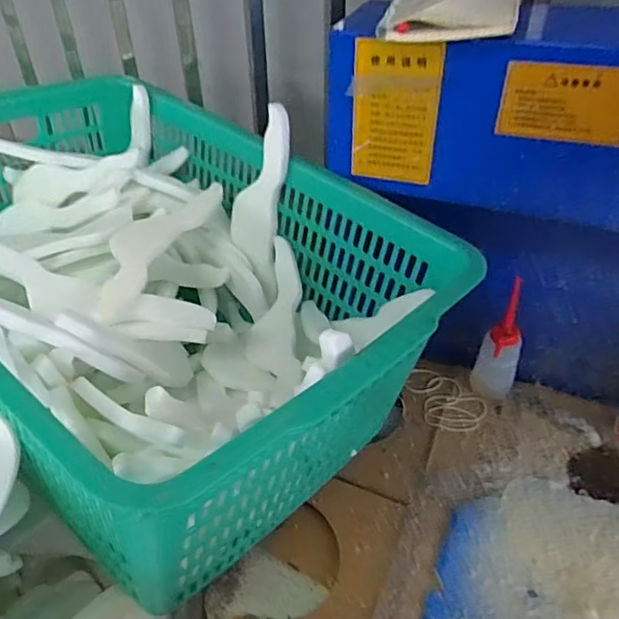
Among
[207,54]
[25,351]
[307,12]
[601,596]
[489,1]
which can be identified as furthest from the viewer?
[207,54]

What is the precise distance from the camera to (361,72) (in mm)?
564

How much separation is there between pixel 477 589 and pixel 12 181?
702 millimetres

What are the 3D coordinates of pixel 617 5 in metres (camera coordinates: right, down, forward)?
(0.284, -0.282, 0.607)

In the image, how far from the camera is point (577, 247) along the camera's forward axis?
0.70m

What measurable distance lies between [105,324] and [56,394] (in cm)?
9.7

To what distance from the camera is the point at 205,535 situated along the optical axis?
416mm

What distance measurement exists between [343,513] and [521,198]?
379mm

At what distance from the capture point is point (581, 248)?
2.277 ft

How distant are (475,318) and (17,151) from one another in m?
0.63

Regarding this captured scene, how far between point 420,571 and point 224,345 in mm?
316

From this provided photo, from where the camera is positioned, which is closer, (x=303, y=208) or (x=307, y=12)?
(x=303, y=208)

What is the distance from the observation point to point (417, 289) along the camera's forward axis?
1.945ft

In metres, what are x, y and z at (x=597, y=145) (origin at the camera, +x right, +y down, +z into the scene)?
(0.236, -0.134, 0.528)

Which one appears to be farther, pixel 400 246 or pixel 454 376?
pixel 454 376

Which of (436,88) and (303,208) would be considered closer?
(436,88)

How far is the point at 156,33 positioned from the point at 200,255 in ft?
1.18

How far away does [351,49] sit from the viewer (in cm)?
55.8

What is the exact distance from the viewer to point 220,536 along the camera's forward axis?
1.436ft

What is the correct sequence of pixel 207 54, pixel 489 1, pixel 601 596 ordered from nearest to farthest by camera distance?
pixel 489 1
pixel 601 596
pixel 207 54

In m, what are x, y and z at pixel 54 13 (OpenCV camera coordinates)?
(-0.355, -0.408, 0.809)

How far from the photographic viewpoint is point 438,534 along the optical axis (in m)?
0.64

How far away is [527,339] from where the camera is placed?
807 mm
